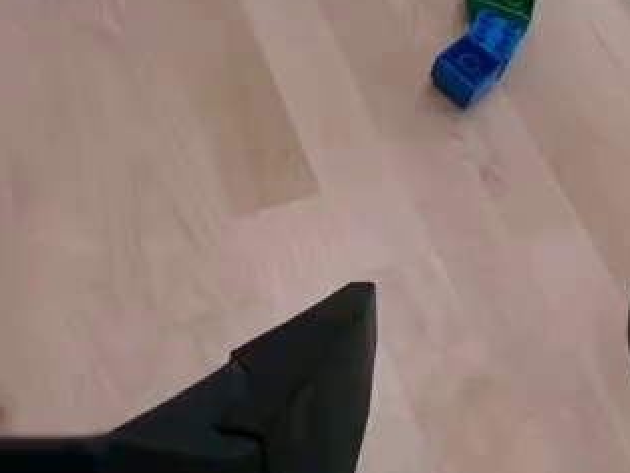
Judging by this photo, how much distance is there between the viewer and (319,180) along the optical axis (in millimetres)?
364

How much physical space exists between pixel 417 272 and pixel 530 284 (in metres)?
0.064

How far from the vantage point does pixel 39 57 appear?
37.9 cm

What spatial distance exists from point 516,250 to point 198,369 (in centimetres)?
17.7

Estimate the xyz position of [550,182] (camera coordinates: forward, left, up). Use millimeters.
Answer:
(378, -143, 33)

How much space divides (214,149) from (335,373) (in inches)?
11.76

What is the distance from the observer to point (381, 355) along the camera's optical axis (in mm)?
326

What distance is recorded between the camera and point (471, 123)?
391 millimetres

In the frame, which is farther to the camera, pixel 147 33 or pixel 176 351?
pixel 147 33

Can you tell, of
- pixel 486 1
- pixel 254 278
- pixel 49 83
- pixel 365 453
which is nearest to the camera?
pixel 365 453

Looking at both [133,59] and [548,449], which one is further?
[133,59]

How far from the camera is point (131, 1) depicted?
403mm

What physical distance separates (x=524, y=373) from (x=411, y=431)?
0.067m

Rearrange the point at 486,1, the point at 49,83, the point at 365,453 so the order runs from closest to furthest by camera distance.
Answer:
the point at 365,453
the point at 49,83
the point at 486,1

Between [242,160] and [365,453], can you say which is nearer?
[365,453]

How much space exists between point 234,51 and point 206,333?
170 mm

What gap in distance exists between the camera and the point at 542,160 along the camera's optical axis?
385 millimetres

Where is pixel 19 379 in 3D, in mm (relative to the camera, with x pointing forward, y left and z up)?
(310, 121, -59)

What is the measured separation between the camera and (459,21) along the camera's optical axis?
42.6cm

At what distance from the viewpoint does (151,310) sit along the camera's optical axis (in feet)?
1.070

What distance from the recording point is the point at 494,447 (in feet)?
1.015

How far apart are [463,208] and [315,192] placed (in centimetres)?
8.4

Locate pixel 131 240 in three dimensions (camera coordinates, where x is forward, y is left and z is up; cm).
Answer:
(34.0, 8.6, -0.1)
